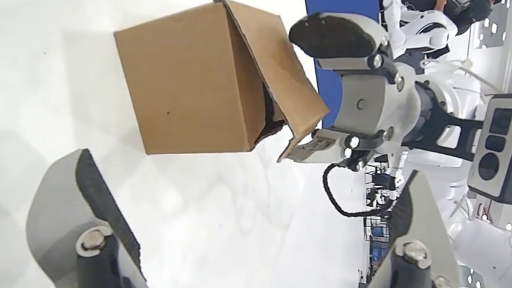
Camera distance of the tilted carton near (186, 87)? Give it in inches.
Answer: ~6.8 inches
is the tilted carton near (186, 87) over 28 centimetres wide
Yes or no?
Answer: No
